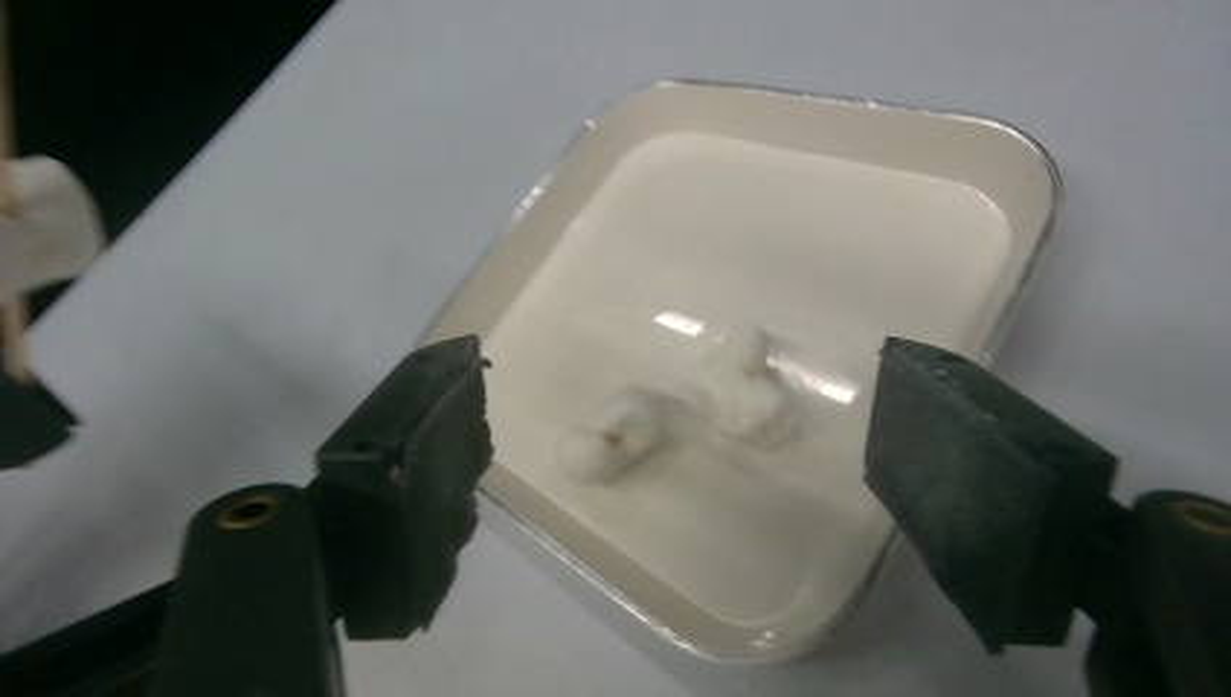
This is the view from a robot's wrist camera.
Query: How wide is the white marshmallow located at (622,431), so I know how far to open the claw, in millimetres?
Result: It measures about 16 mm.
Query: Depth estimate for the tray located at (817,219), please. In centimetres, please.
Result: 19.1 cm, roughly.
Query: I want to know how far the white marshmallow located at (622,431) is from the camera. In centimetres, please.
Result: Roughly 16.3 cm from the viewpoint.
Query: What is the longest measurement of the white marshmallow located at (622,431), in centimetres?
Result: It measures roughly 3.1 cm.
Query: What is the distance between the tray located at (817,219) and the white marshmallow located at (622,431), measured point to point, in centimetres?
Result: Close to 8.9 cm.
